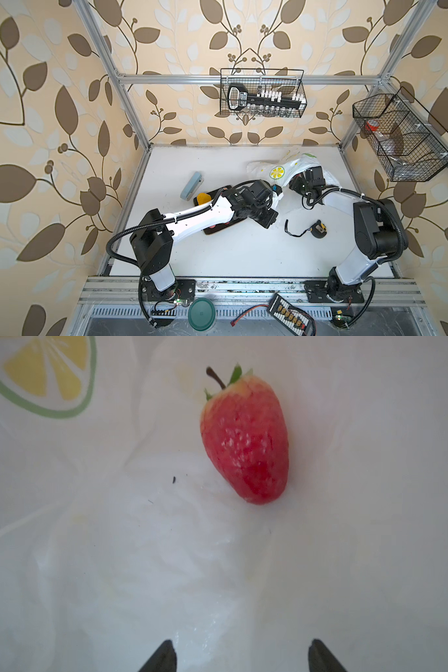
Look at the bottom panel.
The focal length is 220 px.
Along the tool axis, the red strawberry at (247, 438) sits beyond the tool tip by 7 centimetres.
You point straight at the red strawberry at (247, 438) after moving 1 centimetre to the right and 7 centimetres up.
